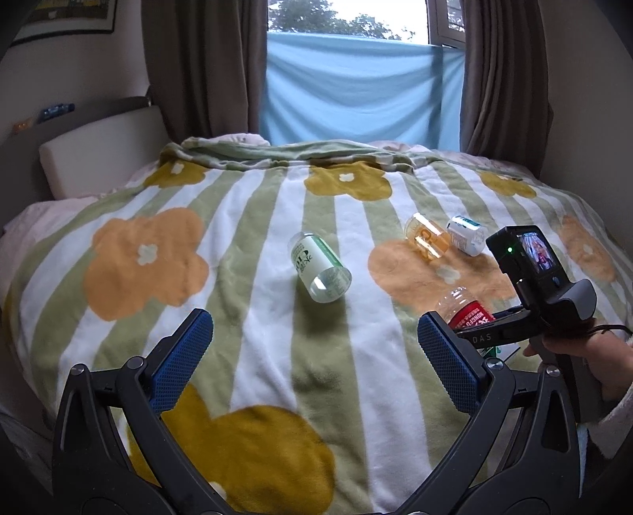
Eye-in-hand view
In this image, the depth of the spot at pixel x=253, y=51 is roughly 791mm.
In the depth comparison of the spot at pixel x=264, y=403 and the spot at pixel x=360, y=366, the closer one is the spot at pixel x=264, y=403.
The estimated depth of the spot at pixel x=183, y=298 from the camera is 332mm.
